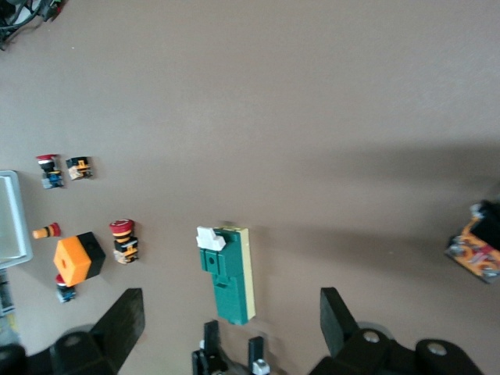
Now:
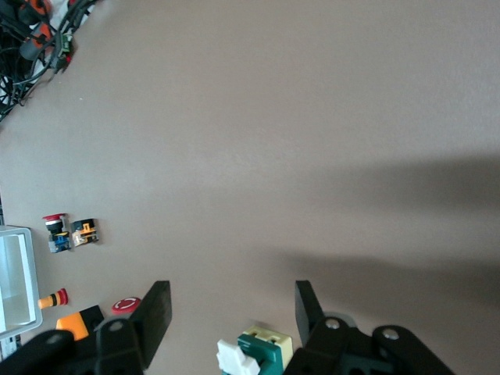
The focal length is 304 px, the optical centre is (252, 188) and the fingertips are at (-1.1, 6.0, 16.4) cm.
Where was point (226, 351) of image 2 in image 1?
[203, 232]
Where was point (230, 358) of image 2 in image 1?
[206, 236]
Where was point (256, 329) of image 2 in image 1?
[224, 226]
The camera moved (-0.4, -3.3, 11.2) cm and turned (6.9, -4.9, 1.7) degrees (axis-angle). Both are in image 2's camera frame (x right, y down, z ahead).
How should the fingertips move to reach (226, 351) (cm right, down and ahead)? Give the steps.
Same point in image 1: (203, 232)
Lens distortion: small
With the camera's turn undone = (203, 232) rotated by (-6.9, 4.9, -1.7) degrees = (230, 271)
Disparity in y = 271 - 351 = -80 px
Pixels from centre = 271 - 188 = 83 px
Depth = (focal length · move down - pixels from centre · move ahead) / disparity = (304 · (-3.3) - 83 · 11.2) / (-80) = (-1003.2 - 929.6) / (-80) = -1932.8 / (-80) = 24.2 cm
Right of the camera = (x - centre x) · depth / focal length = (226 - 252) · 24.2 / 304 = -2.1 cm
Down from the camera = (y - centre y) · depth / focal length = (351 - 188) · 24.2 / 304 = 13.0 cm
Offset = (right, down, depth) - fingertips = (-2.1, 13.0, 24.2) - (-1.1, 6.0, 16.4) = (-1.0, 7.0, 7.8) cm
Between the fingers? no
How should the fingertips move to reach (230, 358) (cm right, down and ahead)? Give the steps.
Same point in image 1: (206, 236)
Lens distortion: small
With the camera's turn undone = (206, 236) rotated by (-6.9, 4.9, -1.7) degrees = (233, 275)
Disparity in y = 275 - 358 = -83 px
Pixels from centre = 275 - 188 = 87 px
Depth = (focal length · move down - pixels from centre · move ahead) / disparity = (304 · (-3.3) - 87 · 11.2) / (-83) = (-1003.2 - 974.4) / (-83) = -1977.6 / (-83) = 23.8 cm
Right of the camera = (x - centre x) · depth / focal length = (230 - 252) · 23.8 / 304 = -1.7 cm
Down from the camera = (y - centre y) · depth / focal length = (358 - 188) · 23.8 / 304 = 13.3 cm
Offset = (right, down, depth) - fingertips = (-1.7, 13.3, 23.8) - (-1.1, 6.0, 16.4) = (-0.6, 7.3, 7.4) cm
Between the fingers? no
